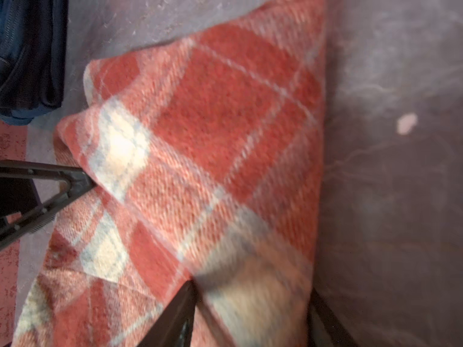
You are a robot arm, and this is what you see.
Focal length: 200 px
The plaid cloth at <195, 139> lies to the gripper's left.
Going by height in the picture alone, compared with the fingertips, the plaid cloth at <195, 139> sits higher.
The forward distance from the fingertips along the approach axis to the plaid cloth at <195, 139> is 1.8 centimeters.
